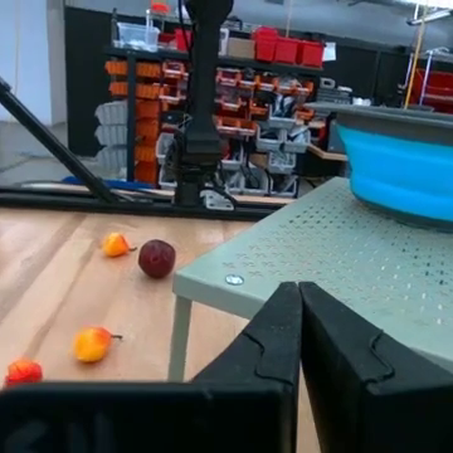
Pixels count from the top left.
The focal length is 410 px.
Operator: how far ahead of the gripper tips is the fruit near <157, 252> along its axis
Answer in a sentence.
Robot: The approach depth from the fingertips to the fruit near <157, 252> is about 35.9 centimeters.
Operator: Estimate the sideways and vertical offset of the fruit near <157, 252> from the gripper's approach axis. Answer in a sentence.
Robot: In the gripper's own frame, pointing the fingers straight at the fruit near <157, 252> calls for a shift of 13.1 centimeters to the left and 14.6 centimeters down.
